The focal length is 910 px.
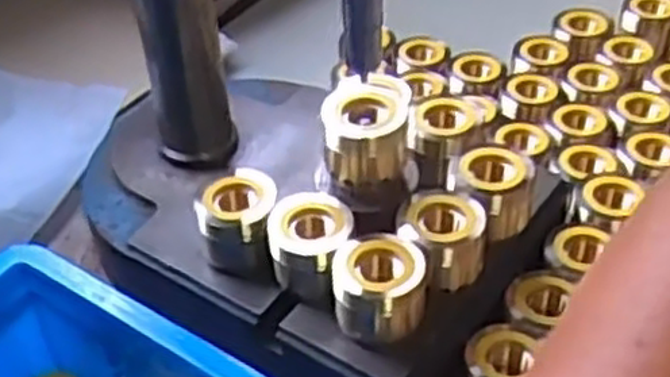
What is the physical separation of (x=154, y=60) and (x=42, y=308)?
14.3 centimetres

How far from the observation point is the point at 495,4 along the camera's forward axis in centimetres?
81.7

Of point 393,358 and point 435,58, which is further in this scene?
point 435,58

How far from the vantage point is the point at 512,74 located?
62.5cm

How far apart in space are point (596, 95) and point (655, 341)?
36.9 cm

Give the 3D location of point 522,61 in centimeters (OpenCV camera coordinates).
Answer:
(12.6, -8.6, 63.8)

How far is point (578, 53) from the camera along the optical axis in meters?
0.645

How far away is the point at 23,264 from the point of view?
417 millimetres

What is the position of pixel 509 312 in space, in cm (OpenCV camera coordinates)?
(8.5, 6.1, 45.5)

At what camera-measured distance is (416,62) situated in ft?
2.118

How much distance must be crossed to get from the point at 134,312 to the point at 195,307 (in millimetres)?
70

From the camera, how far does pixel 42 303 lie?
0.429 m

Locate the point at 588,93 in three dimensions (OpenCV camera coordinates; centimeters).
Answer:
(16.3, -6.1, 61.0)

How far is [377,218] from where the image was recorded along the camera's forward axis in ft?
1.466

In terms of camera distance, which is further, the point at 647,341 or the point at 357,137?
the point at 357,137

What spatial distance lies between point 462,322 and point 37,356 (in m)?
0.213

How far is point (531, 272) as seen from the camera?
47.0cm

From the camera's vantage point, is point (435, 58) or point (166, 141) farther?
point (435, 58)

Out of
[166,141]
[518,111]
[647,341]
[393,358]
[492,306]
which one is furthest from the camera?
[518,111]

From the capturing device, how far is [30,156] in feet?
1.905

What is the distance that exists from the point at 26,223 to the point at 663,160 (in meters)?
0.381

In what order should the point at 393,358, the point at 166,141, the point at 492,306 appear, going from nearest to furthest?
the point at 393,358
the point at 492,306
the point at 166,141

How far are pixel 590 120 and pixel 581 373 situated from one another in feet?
1.139
